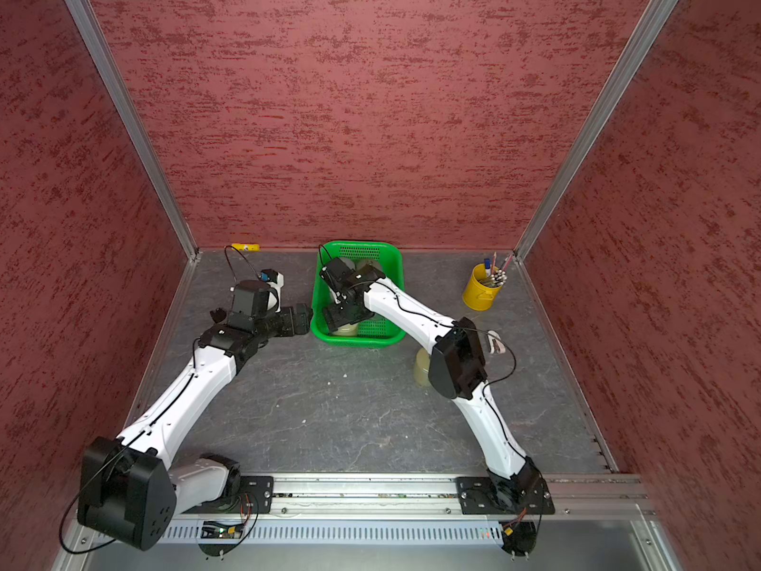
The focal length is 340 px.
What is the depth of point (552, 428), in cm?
85.9
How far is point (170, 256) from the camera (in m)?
1.139
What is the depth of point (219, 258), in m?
1.217
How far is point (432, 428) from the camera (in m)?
0.854
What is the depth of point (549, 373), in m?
0.949
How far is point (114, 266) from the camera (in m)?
0.850
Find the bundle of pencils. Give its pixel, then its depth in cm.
(494, 277), 94.1 cm
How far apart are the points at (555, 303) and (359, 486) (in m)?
0.814
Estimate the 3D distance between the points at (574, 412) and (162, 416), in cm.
95.1
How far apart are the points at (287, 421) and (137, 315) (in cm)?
50.8
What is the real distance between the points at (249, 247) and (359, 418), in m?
0.722
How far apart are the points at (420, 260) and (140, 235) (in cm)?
88.0
